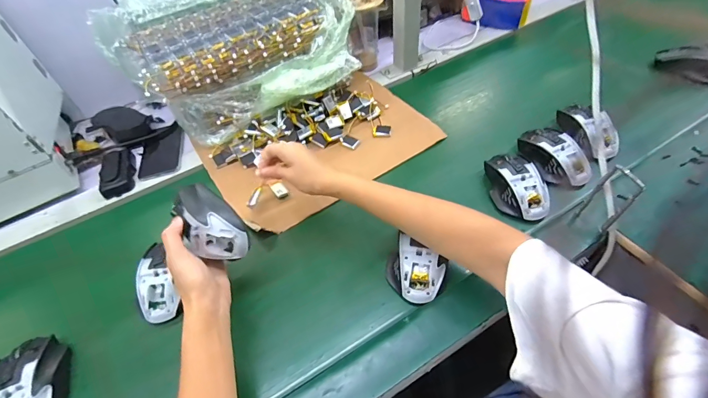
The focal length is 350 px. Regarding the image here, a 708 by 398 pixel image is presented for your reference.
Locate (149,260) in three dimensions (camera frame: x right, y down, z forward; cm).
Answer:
(-26.4, 7.9, 45.1)

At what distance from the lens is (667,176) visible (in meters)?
0.495

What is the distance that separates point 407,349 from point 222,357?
190 mm

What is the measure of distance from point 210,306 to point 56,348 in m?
0.220

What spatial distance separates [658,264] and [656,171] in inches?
6.44

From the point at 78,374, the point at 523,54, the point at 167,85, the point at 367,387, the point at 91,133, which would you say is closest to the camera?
the point at 367,387

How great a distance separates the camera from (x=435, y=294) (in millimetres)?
418

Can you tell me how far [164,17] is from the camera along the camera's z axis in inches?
24.91

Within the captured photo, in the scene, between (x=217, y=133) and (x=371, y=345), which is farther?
(x=217, y=133)

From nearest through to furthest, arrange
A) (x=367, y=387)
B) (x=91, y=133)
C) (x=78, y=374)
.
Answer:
1. (x=367, y=387)
2. (x=78, y=374)
3. (x=91, y=133)

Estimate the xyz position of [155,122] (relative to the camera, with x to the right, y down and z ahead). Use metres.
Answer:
(-0.398, -0.154, 0.701)

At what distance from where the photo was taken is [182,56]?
524 millimetres

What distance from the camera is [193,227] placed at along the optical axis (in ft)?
1.259

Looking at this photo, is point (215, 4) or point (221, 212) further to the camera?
point (215, 4)

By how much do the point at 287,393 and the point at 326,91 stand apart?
0.513m

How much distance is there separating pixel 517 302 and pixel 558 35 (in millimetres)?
745

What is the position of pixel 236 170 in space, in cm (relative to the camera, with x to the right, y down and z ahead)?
(-19.7, -4.8, 58.7)

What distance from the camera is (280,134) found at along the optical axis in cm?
59.5

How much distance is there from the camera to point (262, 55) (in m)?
0.569

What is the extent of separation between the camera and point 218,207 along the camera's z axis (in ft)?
1.265

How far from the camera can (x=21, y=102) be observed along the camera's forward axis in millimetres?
513

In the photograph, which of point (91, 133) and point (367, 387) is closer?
point (367, 387)

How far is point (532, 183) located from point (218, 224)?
41.2 cm
